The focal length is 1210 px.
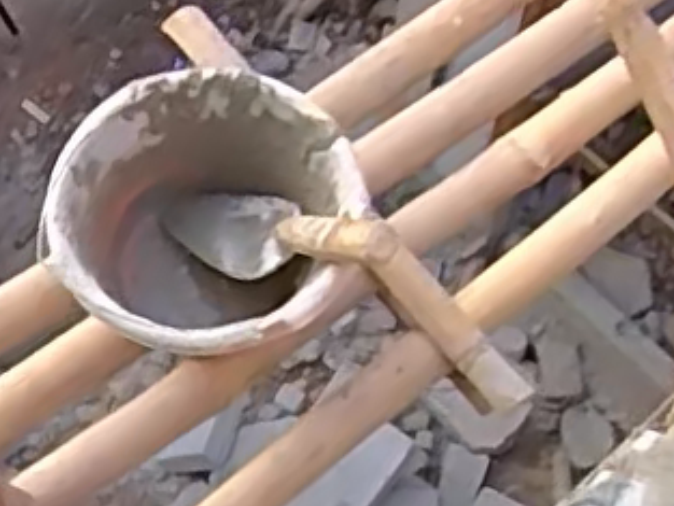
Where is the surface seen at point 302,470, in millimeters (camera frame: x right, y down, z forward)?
(-33, 201, 1128)

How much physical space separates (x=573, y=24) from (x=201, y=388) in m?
0.591

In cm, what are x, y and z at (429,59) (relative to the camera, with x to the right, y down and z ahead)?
(10.3, -22.1, 138.4)

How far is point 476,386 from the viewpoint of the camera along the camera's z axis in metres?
1.167

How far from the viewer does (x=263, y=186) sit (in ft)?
3.699

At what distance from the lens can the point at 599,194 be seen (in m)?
1.227

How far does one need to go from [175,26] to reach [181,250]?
1.017ft

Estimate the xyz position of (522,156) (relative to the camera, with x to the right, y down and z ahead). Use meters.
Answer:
(0.196, -0.105, 1.319)

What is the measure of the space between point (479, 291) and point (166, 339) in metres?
0.392

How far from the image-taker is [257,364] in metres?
1.114

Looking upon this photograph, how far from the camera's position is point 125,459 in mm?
1123

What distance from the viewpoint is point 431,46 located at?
1.376 m

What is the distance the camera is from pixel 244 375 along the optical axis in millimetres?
1110

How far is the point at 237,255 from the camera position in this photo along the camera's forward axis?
3.620 feet

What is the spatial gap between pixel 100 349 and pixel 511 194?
19.18 inches

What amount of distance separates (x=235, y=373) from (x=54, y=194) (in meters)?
0.238

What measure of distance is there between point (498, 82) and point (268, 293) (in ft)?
1.419

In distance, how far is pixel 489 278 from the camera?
1241 millimetres
